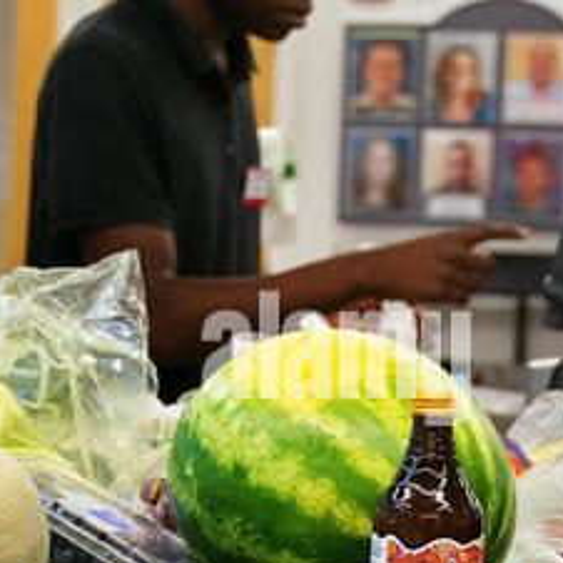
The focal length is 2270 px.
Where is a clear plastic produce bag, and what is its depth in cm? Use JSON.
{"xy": [23, 387], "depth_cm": 191.9}
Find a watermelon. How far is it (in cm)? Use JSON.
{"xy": [315, 472], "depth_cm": 169.6}
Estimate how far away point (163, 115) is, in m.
2.883
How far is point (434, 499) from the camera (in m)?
1.614
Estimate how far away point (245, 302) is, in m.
2.759
